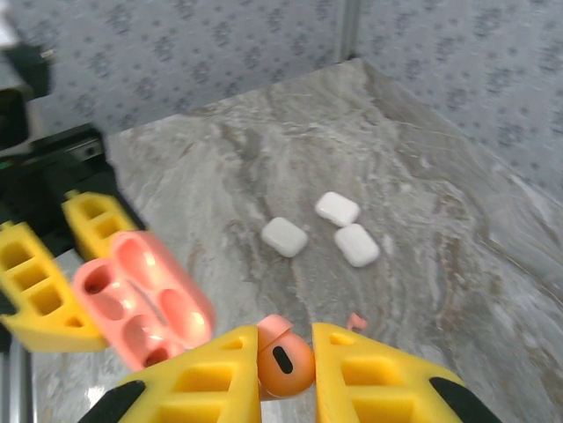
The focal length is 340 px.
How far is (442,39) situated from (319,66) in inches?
12.38

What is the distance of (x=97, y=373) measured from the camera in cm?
37.7

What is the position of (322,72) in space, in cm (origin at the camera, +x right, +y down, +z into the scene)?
(8.6, -30.3, 74.6)

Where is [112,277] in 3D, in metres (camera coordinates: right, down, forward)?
(-0.076, 0.029, 0.153)

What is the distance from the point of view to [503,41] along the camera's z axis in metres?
0.501

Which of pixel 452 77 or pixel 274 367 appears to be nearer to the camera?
pixel 274 367

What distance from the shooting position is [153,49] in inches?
24.94

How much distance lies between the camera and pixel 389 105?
664mm

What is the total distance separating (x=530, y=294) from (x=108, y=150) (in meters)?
0.677

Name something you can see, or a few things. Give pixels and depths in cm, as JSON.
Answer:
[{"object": "reddish earbud", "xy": [283, 357], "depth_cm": 8.4}]

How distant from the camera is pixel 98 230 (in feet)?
0.532

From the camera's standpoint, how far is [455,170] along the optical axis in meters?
0.549

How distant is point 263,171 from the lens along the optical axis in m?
0.563

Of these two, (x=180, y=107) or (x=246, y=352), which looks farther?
(x=180, y=107)

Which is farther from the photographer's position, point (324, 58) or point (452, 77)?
point (324, 58)

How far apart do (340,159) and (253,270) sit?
245 mm

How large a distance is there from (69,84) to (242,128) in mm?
316

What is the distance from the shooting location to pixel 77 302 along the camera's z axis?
0.476ft
